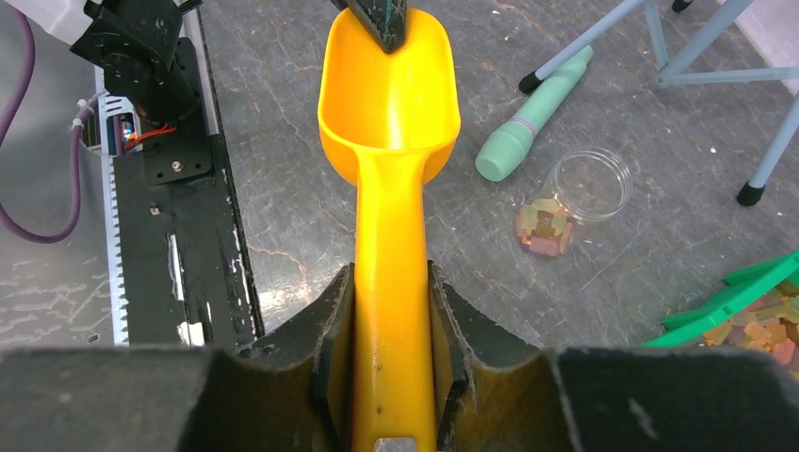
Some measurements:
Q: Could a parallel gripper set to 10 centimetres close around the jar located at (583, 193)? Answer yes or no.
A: yes
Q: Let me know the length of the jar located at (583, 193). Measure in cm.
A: 12.5 centimetres.
